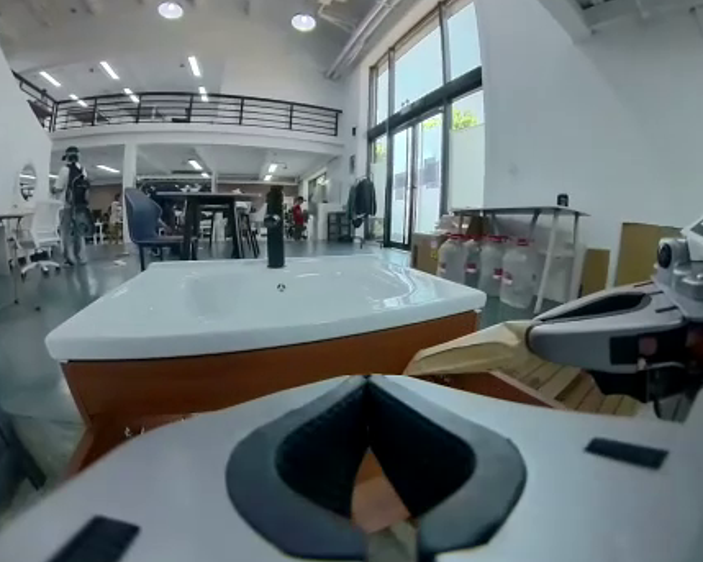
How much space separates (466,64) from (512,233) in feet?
8.602

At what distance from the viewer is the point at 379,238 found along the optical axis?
5.370 metres

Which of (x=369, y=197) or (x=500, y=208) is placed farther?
(x=369, y=197)

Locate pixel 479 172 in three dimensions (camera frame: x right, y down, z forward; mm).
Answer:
(1693, -1400, 2831)

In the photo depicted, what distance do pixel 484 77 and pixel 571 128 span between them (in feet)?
4.208

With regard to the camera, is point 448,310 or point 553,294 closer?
point 448,310

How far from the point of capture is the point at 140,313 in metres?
0.264

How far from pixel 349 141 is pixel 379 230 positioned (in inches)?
93.45

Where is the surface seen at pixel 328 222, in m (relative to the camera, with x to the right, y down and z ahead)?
(-0.597, -1.510, 6.206)

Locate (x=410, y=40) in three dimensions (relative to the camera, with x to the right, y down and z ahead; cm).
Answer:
(111.7, -457.5, 335.7)

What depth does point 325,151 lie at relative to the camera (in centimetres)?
579.3

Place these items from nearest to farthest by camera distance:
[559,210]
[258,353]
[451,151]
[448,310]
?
[258,353] < [448,310] < [559,210] < [451,151]

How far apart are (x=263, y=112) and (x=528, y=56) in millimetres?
5734

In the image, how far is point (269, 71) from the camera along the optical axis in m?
4.853

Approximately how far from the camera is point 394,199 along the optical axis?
15.144ft

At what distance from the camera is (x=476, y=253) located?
2.082 m

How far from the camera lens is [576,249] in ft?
4.880

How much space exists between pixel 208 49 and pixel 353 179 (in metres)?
5.252

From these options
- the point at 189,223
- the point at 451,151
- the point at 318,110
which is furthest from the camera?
the point at 318,110

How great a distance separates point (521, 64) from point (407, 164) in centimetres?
256.9

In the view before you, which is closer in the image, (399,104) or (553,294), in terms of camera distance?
(553,294)

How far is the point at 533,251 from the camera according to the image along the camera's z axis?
5.292 ft

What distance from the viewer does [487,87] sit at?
2089 mm
